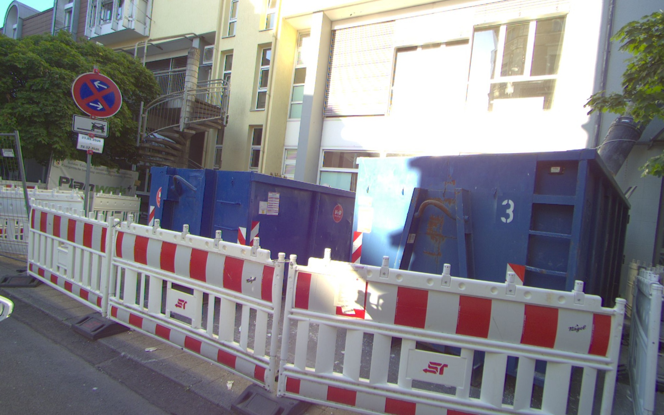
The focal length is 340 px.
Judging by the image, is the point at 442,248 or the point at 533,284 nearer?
the point at 533,284

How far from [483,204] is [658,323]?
148cm

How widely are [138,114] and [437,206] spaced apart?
11.4 metres

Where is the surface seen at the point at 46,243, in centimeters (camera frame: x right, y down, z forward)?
(-367, 33, 436)

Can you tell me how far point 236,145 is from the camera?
12655mm

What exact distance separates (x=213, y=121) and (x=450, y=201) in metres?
8.93

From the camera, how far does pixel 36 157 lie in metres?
9.45

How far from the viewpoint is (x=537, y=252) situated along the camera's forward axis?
3.07 m

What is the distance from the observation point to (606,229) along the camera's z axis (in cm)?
406

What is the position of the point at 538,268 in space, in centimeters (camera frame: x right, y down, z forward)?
(183, 45, 304)

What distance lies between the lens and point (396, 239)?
3.86 metres

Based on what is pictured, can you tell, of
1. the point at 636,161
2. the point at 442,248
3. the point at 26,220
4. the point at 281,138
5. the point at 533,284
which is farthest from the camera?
the point at 281,138

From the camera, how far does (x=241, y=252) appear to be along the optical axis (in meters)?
4.13

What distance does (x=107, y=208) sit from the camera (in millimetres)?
9223

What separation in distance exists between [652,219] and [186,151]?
39.3 ft

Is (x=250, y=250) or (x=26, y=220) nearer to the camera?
(x=250, y=250)

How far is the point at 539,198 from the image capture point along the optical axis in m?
2.94

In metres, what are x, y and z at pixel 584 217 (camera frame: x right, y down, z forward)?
(1.98, 0.01, 2.69)

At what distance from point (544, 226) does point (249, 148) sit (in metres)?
11.0

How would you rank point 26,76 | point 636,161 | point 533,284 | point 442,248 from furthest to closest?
1. point 26,76
2. point 636,161
3. point 442,248
4. point 533,284

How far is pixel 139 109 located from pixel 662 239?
14.2 meters

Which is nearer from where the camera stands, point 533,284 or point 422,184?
point 533,284

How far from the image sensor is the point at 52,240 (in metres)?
4.22
